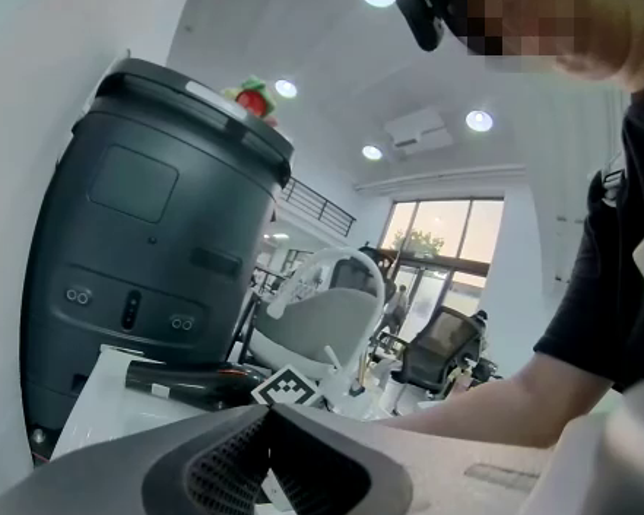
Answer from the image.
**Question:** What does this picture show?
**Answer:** A gripper's-eye view of a bright, high-ceilinged indoor space, with a person leaning in on the right and a large dark grey machine on the left.

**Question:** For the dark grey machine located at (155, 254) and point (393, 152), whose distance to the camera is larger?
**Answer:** point (393, 152)

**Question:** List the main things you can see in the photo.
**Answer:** A large dark grey machine, a person's arm, office chairs, a black-and-white square marker, ceiling lights, windows and a gripper.

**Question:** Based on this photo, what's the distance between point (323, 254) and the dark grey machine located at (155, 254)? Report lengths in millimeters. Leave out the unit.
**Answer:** 345

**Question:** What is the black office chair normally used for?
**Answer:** Sitting on

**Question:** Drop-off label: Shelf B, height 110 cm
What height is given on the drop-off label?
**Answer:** 110 cm

